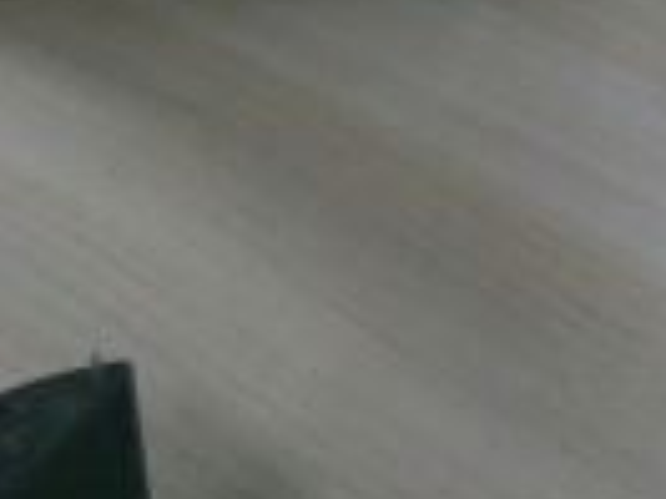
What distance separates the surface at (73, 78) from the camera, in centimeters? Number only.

13.5

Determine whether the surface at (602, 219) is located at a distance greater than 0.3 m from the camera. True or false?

false

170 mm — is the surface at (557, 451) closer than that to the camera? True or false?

true

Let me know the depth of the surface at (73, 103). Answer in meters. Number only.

0.133

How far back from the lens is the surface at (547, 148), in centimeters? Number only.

11.8

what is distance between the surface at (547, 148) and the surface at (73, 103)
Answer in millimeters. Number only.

54

